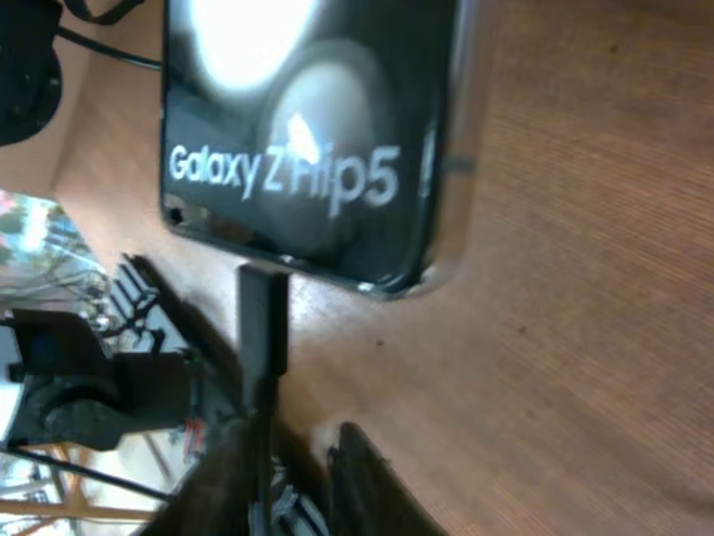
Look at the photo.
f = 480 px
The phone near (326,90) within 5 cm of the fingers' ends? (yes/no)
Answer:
No
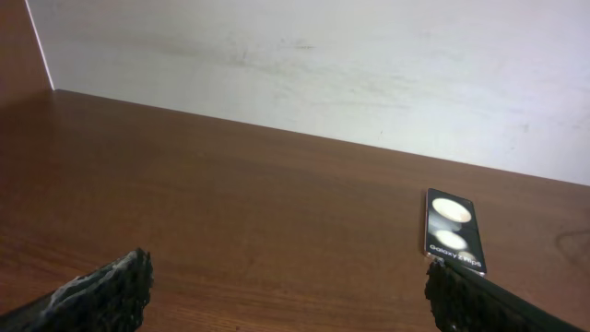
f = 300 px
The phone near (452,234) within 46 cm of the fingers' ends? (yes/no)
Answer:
Yes
